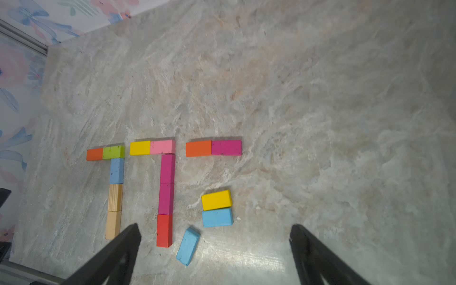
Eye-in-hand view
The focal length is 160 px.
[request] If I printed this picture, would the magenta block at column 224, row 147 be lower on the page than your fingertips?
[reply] No
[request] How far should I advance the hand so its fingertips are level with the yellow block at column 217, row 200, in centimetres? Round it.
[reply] Around 17 centimetres
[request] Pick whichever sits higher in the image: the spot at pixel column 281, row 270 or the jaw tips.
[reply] The jaw tips
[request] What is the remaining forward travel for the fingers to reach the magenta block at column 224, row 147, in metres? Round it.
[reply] Around 0.22 metres
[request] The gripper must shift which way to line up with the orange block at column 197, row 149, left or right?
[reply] Left
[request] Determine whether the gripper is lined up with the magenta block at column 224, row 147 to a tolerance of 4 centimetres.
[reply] No
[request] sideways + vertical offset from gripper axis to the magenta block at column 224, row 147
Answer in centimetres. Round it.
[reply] 1 centimetre right, 7 centimetres down
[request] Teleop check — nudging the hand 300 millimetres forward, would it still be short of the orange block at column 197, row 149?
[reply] No
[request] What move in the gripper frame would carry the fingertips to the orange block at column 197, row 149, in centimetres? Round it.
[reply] 5 centimetres left; 8 centimetres down; 24 centimetres forward
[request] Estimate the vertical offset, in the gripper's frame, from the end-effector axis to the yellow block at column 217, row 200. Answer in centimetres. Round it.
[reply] 15 centimetres down
